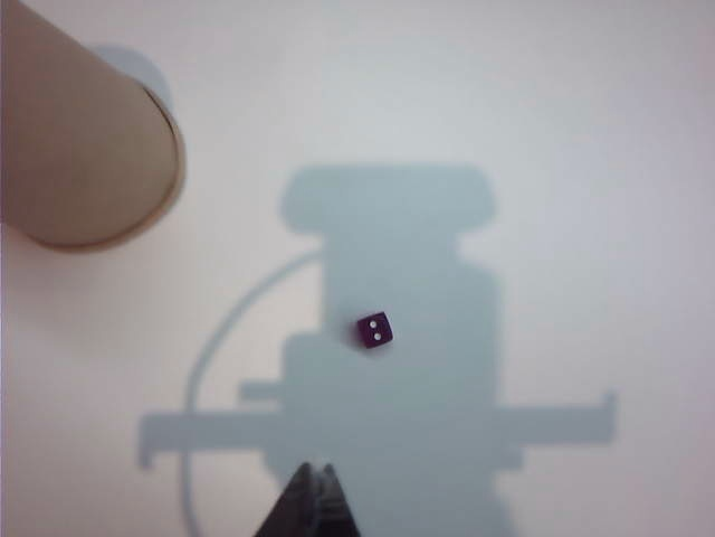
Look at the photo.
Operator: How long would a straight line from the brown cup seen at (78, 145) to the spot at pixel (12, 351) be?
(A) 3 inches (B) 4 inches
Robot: B
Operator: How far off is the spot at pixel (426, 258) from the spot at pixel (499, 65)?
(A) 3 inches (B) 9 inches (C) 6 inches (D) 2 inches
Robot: A
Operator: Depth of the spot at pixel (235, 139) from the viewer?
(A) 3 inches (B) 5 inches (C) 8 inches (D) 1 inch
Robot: C
